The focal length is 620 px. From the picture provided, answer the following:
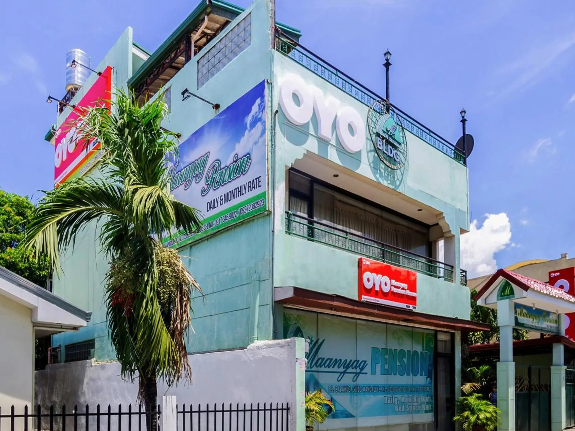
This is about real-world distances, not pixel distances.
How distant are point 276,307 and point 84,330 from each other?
34.8 feet

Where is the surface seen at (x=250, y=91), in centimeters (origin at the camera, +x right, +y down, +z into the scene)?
(-81, -276, 1382)

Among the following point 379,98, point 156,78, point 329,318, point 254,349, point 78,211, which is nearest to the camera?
point 78,211

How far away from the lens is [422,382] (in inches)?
656

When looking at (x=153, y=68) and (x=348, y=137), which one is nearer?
(x=348, y=137)

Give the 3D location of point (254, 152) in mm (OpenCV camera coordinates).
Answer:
(-724, -1356, 13403)

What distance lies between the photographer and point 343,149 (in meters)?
15.0

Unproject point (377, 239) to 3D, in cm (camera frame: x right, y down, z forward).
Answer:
(255, 69, 1760)

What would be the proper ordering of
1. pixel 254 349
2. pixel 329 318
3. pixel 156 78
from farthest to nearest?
pixel 156 78, pixel 329 318, pixel 254 349

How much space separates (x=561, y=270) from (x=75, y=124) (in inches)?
832

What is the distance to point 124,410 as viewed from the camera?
1577cm

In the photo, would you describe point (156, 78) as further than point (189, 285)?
Yes

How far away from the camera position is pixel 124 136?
918cm

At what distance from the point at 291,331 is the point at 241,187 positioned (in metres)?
3.31

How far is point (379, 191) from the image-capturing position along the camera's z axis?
653 inches

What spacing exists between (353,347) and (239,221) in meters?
4.07

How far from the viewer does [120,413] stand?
8282 millimetres

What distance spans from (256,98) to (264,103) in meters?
0.38

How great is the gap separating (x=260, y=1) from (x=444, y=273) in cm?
960

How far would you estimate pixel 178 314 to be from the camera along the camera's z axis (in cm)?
901

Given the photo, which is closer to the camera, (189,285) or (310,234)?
(189,285)

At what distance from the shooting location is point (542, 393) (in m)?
18.5

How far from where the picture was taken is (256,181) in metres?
13.2
